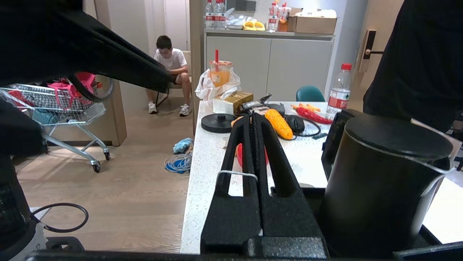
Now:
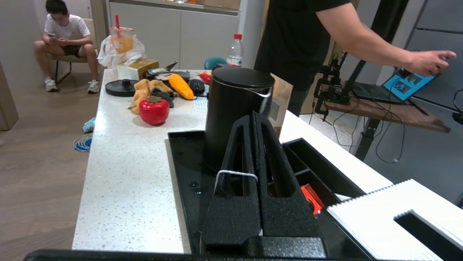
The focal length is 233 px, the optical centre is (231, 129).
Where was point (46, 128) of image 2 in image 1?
[145, 146]
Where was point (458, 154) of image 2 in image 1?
out of view
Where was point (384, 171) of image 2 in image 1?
out of view
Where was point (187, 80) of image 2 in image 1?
[284, 116]
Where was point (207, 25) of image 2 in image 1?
[297, 52]
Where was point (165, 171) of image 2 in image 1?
hidden
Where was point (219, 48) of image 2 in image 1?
[311, 76]
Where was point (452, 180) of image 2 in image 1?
out of view
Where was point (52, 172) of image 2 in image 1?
[145, 188]
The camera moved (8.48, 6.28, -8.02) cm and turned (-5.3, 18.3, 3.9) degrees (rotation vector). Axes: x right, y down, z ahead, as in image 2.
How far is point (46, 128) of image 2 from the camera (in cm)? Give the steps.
Same point in image 1: (145, 146)
Lens distortion: small
With the camera's turn undone = (145, 146) rotated by (5.3, -18.3, -3.9) degrees = (47, 135)
Disparity in y = 135 - 128 = 7 px, too small to triangulate
Estimated depth ~ 209.8 cm
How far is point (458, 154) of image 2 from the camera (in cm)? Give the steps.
Same point in image 1: out of view, so can't triangulate
Estimated depth ~ 110.2 cm
